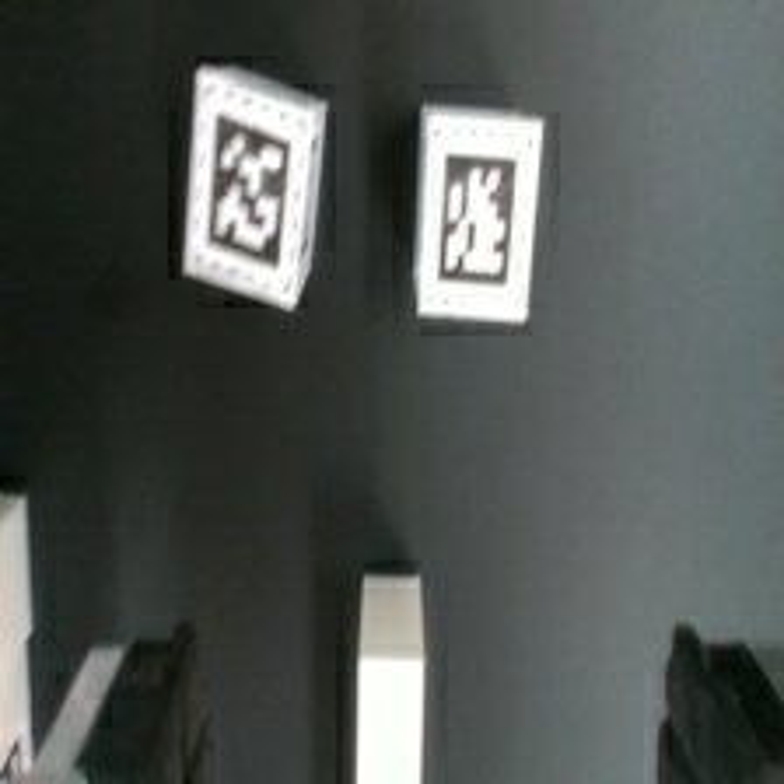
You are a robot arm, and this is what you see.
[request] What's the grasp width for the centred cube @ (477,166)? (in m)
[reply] 0.032 m, roughly.
